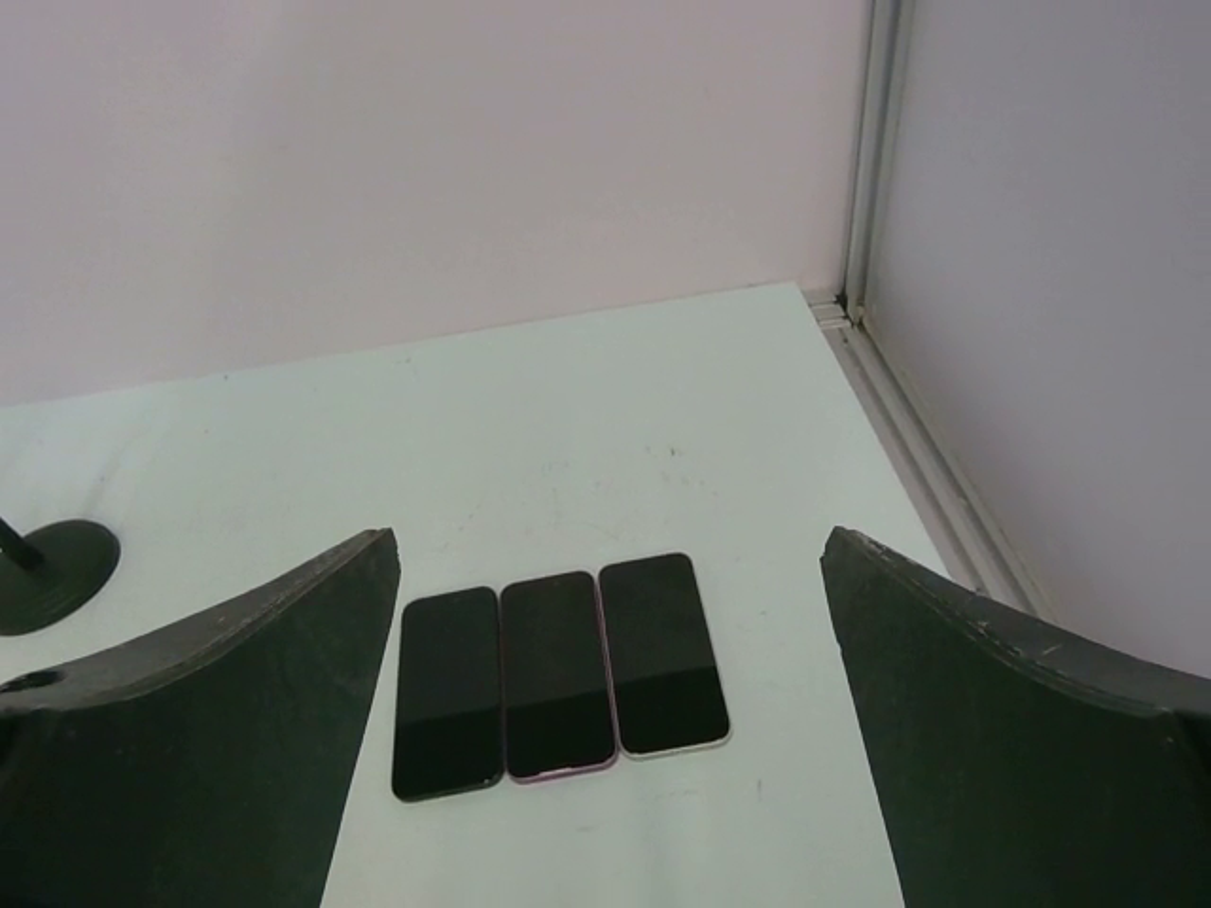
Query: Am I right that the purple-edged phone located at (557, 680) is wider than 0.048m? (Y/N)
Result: Y
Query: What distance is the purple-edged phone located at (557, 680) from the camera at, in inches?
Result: 19.0in
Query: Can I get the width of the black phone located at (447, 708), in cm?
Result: 7.0cm
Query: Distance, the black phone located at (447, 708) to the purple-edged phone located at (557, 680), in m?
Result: 0.074m
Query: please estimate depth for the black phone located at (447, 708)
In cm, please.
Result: 48.1cm
